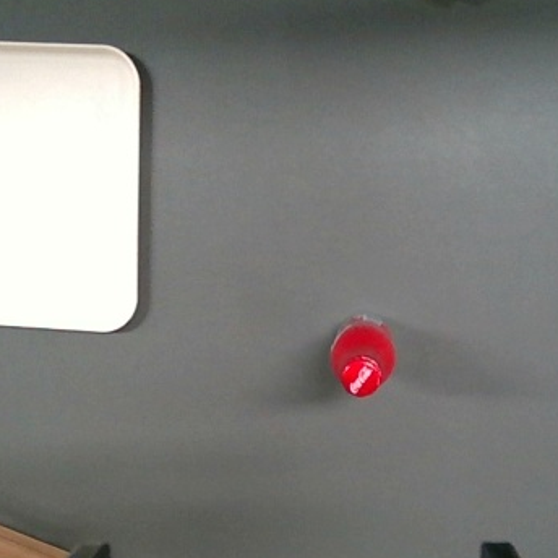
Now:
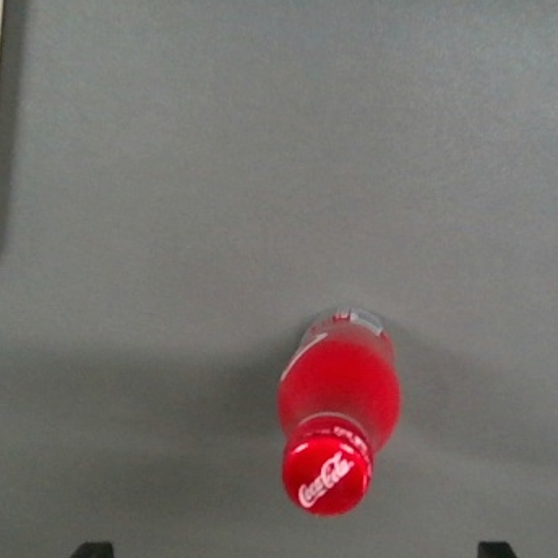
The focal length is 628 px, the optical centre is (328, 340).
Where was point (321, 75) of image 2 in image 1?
[325, 182]
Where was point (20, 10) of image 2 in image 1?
[148, 170]
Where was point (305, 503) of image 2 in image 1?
[352, 390]
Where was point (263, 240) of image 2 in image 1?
[304, 281]
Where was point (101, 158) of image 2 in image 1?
[203, 246]
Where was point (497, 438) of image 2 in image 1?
[461, 380]
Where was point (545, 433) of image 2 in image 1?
[490, 373]
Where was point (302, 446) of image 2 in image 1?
[348, 367]
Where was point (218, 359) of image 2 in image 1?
[286, 356]
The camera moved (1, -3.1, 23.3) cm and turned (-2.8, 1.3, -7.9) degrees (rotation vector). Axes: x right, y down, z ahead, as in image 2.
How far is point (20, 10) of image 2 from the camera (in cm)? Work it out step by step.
Same point in image 1: (148, 170)
Lens distortion: small
With the camera's turn undone = (148, 170) rotated by (2.8, -1.3, 7.9) degrees = (157, 111)
Parallax in x = 157 - 20 = 137 px
Pixels from centre = 157 - 328 = -171 px
Depth = (focal length × move right - pixels from centre × move ahead) / parallax = (628 × 1 - (-171) × 23.3) / 137 = (628 - (-3984.3)) / 137 = 4612.3 / 137 = 33.7 cm
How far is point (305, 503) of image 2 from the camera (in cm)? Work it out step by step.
Same point in image 1: (352, 390)
Lens distortion: small
With the camera's turn undone = (352, 390) rotated by (2.8, -1.3, 7.9) degrees = (333, 361)
Parallax in y = 361 - 503 = -142 px
Pixels from centre = 361 - 340 = 21 px
Depth = (focal length × move down - pixels from centre × move ahead) / parallax = (628 × (-3.1) - 21 × 23.3) / (-142) = (-1946.8 - 489.3) / (-142) = -2436.1 / (-142) = 17.2 cm
